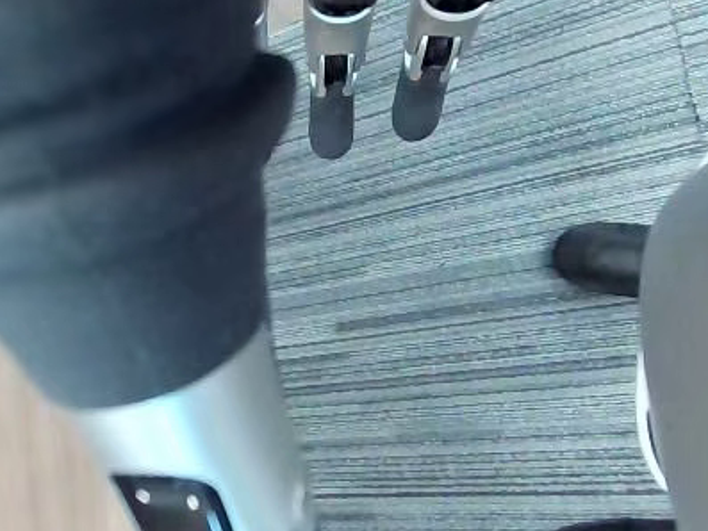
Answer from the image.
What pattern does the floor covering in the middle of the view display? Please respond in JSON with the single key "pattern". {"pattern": "striped"}
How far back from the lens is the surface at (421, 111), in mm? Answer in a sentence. I'd estimate 177 mm.
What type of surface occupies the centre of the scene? A carpeted floor
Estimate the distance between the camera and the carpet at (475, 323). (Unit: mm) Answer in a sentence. I'd say 595 mm.
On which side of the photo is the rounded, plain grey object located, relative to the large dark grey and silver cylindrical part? On the right side
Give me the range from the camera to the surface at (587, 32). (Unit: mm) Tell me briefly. About 568 mm.
